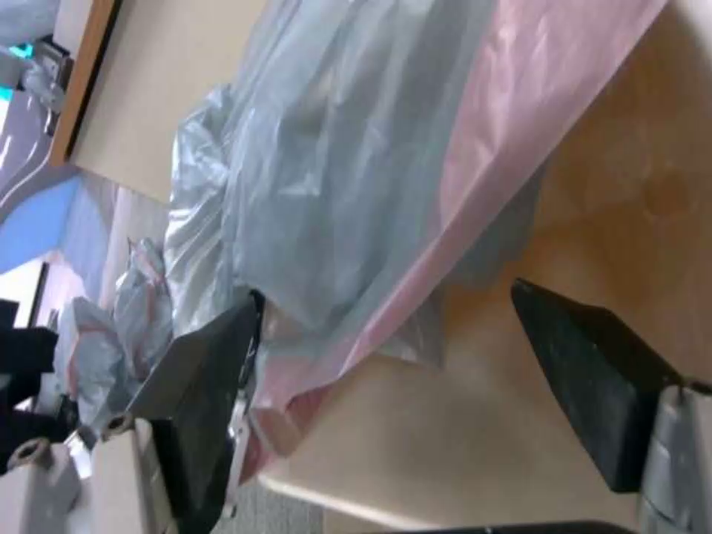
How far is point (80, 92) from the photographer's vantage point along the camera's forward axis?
34.9 cm

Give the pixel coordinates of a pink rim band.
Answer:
(475, 185)

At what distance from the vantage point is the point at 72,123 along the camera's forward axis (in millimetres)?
373

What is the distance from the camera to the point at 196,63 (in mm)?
356

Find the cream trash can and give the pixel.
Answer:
[414,444]

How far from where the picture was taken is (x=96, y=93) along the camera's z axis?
36.2 centimetres

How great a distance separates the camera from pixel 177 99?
1.260ft

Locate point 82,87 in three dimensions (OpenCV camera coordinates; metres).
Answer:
(-0.268, -0.132, 0.345)

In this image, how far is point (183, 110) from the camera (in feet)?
1.294

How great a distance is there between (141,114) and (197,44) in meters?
0.102

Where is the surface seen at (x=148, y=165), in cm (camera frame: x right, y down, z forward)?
(-26.0, -9.7, 44.4)

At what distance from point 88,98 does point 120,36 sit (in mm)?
74

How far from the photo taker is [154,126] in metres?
0.404

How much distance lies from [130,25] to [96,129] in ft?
0.410

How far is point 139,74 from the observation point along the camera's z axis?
1.164ft

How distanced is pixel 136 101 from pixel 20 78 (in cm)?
136.0
